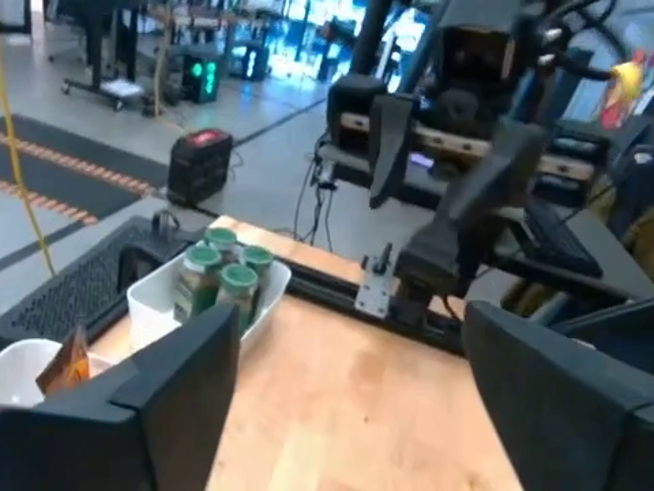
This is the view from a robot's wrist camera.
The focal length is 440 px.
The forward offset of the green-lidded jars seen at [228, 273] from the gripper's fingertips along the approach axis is 39.1 cm.
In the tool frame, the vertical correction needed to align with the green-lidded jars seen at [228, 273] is 15.1 cm down.
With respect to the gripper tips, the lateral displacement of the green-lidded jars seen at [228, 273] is 10.8 cm left.
